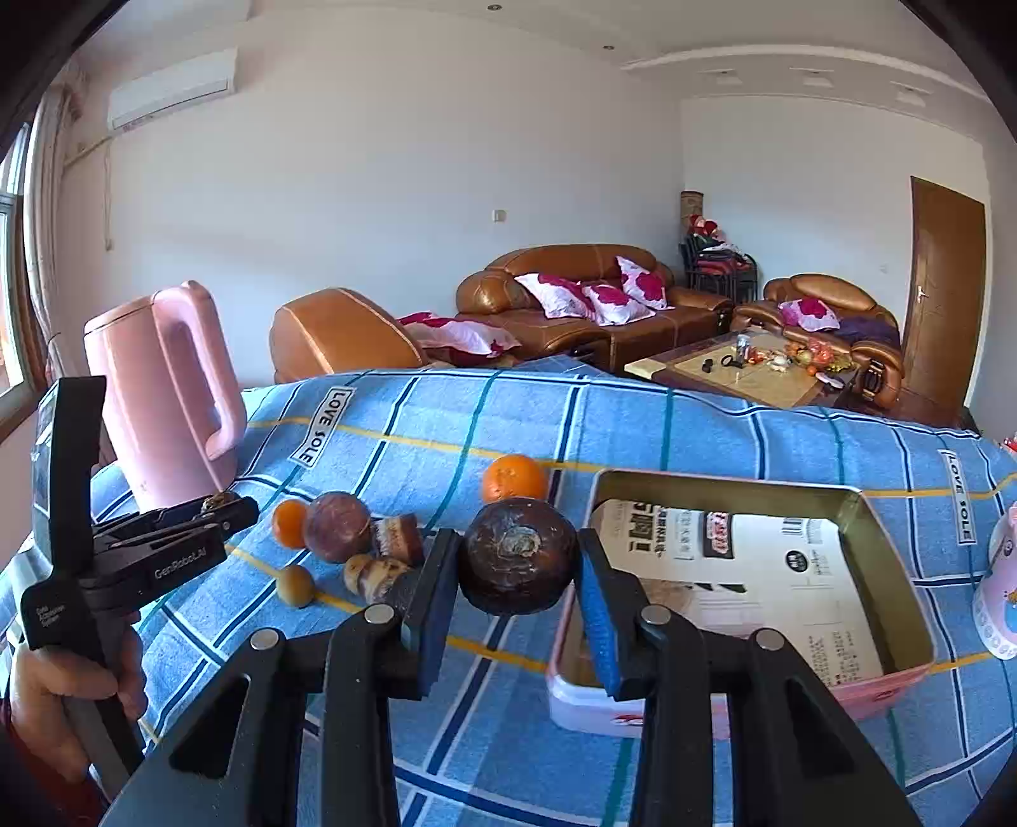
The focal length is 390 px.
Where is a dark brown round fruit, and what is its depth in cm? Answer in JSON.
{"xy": [517, 561], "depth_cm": 10.3}
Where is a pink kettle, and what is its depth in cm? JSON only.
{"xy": [189, 377], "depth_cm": 27.2}
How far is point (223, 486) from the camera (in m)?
0.320
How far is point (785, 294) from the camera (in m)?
2.779
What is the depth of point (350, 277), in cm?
201.7
